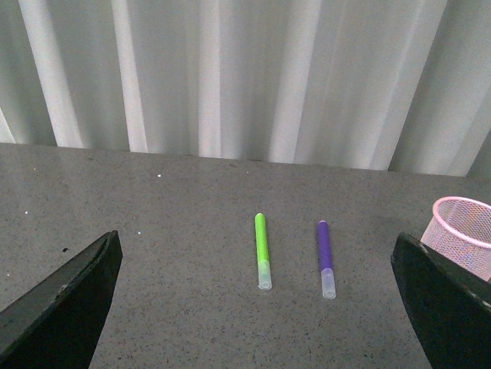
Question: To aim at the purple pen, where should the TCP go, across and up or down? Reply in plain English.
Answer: Needs 13.2 centimeters to the right and 25.3 centimeters down to point at the purple pen.

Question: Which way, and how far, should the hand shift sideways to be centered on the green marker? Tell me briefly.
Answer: 4.4 centimeters to the right, roughly.

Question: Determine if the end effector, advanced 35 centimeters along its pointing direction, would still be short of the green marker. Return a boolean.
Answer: False

